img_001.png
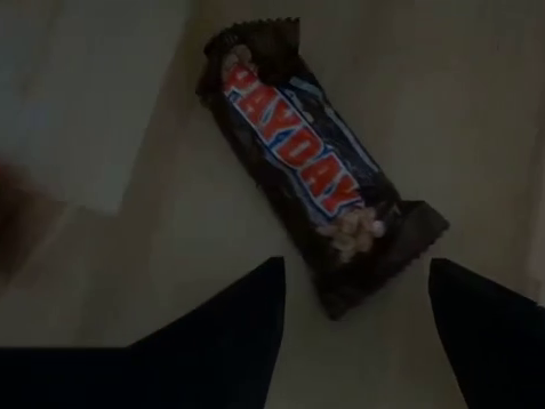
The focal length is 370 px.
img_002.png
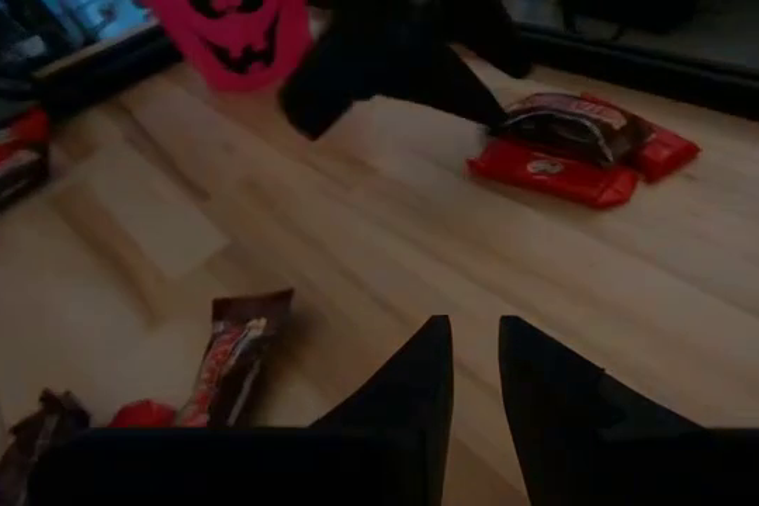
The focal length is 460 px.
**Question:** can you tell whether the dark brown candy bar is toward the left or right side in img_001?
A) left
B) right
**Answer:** B

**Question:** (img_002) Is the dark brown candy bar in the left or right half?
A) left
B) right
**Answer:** B

